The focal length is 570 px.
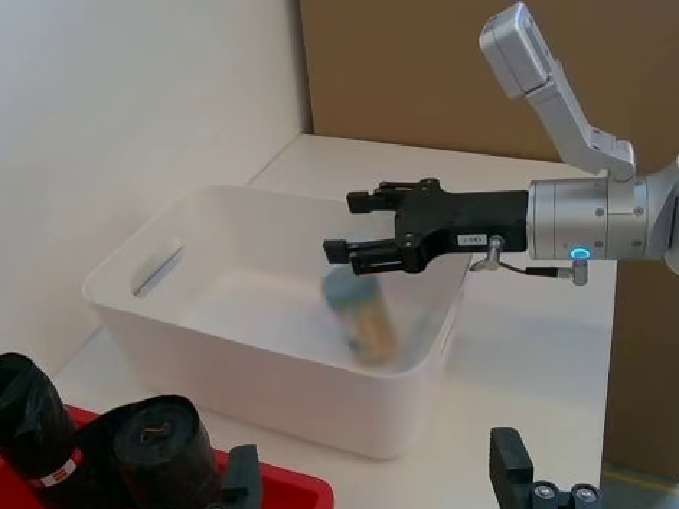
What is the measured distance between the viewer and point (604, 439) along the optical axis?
1058 mm

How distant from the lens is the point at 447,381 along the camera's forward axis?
0.506 metres

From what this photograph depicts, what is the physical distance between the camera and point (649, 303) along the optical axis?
0.864m

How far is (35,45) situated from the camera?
48.0 cm

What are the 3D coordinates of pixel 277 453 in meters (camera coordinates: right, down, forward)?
(-0.050, 0.161, 0.457)

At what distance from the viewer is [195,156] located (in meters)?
0.704

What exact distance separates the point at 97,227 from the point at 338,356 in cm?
27.4

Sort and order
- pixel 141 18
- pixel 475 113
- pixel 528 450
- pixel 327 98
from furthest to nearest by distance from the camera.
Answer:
pixel 327 98 > pixel 475 113 > pixel 141 18 > pixel 528 450

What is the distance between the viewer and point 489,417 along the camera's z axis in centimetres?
47.3

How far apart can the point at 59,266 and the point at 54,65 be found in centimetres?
18.0

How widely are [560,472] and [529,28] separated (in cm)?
31.9

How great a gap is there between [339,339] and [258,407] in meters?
0.127

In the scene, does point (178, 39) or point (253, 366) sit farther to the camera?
point (178, 39)

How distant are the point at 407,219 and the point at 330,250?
0.205 ft

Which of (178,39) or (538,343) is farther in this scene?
(178,39)

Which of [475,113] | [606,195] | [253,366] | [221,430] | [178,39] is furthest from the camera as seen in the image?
[475,113]

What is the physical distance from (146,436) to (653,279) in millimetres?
794

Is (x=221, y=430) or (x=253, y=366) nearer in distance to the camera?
(x=253, y=366)

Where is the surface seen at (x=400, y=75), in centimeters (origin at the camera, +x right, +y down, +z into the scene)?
(8.7, -25.7, 82.2)

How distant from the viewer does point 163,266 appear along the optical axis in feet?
1.848

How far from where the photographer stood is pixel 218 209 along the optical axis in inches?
23.48

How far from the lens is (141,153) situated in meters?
0.618

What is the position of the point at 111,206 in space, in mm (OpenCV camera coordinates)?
(-233, -48, 587)
